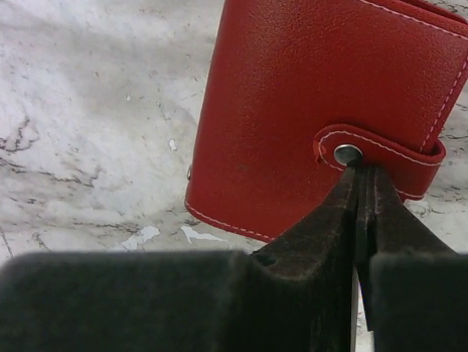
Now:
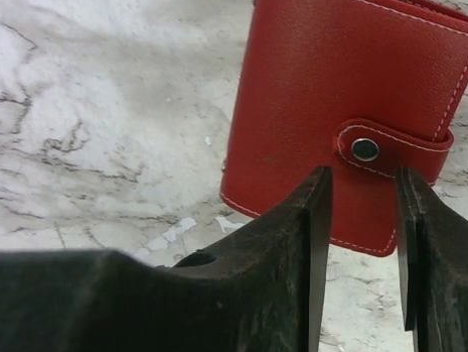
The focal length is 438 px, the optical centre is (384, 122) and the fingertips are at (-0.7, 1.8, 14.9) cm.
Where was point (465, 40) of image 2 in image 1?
[461, 44]
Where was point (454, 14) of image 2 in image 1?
[450, 16]
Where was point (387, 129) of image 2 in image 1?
[373, 136]
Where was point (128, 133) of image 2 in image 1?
[82, 133]
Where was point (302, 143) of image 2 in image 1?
[278, 149]
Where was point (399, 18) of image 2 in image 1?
[389, 17]
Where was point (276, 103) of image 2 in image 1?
[249, 105]
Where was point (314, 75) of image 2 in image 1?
[291, 80]
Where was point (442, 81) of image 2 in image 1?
[434, 86]
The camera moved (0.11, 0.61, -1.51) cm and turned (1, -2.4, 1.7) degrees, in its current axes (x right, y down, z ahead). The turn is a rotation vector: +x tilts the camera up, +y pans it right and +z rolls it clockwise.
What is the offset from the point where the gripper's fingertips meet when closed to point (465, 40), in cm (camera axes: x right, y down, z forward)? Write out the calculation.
In image 1: (461, 44)
Lens distortion: small
Corrected for the turn = (461, 44) rotated by (-1, 2.4, -1.7) degrees = (478, 49)
Parallax in x = 478 - 465 = 13 px
Pixels from centre = 478 - 384 = 94 px
Depth = (focal length * move right - pixels from centre * move ahead) / parallax = (438 * 0.11 - 94 * (-1.51)) / 13 = (48.18 - (-141.94)) / 13 = 190.12 / 13 = 14.6 cm
Right of the camera = (x - centre x) * depth / focal length = (465 - 384) * 14.6 / 438 = 2.7 cm
Down from the camera = (y - centre y) * depth / focal length = (40 - 122) * 14.6 / 438 = -2.7 cm
Offset = (right, down, depth) - fingertips = (2.7, -2.7, 14.6) - (-0.7, 1.8, 14.9) = (3.4, -4.5, -0.3) cm
Is that point where the fingertips would close? no
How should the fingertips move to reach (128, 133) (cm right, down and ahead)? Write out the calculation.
In image 1: (82, 133)
Lens distortion: small
Corrected for the turn = (82, 133) rotated by (-1, 2.4, -1.7) degrees = (109, 149)
Parallax in x = 109 - 128 = -19 px
Pixels from centre = 109 - 384 = -275 px
Depth = (focal length * move right - pixels from centre * move ahead) / parallax = (438 * 0.11 - (-275) * (-1.51)) / (-19) = (48.18 - 415.25) / (-19) = -367.07 / (-19) = 19.3 cm
Right of the camera = (x - centre x) * depth / focal length = (128 - 384) * 19.3 / 438 = -11.3 cm
Down from the camera = (y - centre y) * depth / focal length = (133 - 122) * 19.3 / 438 = 0.5 cm
Offset = (right, down, depth) - fingertips = (-11.3, 0.5, 19.3) - (-0.7, 1.8, 14.9) = (-10.6, -1.3, 4.4) cm
Is that point where the fingertips would close? no
